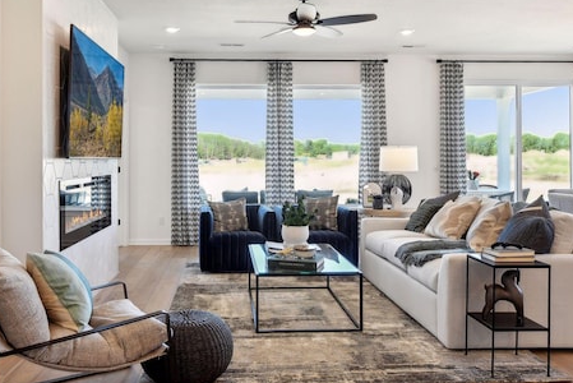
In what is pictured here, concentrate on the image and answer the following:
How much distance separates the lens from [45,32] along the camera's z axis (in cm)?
352

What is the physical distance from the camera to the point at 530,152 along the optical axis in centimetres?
829

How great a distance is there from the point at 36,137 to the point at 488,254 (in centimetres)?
291

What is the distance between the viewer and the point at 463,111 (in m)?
7.97

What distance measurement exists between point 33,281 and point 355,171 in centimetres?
602

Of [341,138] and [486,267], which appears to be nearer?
[486,267]

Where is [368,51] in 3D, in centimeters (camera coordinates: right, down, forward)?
(115, -197, 777)

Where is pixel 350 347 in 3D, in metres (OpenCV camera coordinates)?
(0.40, 0.99, 3.55)

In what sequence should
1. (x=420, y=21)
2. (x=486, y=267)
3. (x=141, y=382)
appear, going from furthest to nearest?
(x=420, y=21), (x=486, y=267), (x=141, y=382)

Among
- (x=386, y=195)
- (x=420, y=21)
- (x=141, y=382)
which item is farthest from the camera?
(x=386, y=195)

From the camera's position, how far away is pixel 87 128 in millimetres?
4225

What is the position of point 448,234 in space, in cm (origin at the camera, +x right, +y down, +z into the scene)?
(141, 37, 491)

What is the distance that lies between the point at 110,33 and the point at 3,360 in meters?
3.41

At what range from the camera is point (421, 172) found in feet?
26.6

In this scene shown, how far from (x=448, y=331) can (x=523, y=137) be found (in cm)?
559

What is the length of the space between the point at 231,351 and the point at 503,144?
6.53 meters

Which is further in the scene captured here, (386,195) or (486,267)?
(386,195)

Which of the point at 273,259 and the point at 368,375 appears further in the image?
the point at 273,259

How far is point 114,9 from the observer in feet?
17.7

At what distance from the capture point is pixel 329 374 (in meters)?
3.10

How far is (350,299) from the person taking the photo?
4790 millimetres

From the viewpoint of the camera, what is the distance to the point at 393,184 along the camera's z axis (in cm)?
746

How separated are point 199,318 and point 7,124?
1.81 meters
